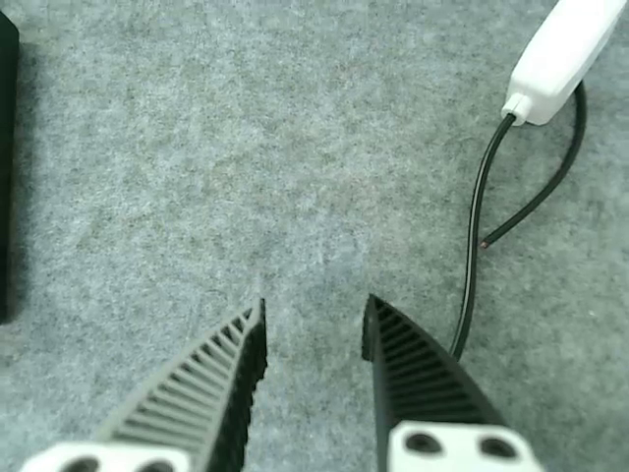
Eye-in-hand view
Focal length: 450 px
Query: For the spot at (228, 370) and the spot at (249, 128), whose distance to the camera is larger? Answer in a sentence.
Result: For the spot at (228, 370) versus the spot at (249, 128), the deeper object is the spot at (249, 128).
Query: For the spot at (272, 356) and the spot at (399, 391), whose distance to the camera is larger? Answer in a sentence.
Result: For the spot at (272, 356) versus the spot at (399, 391), the deeper object is the spot at (272, 356).
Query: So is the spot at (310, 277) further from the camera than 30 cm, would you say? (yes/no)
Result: No.
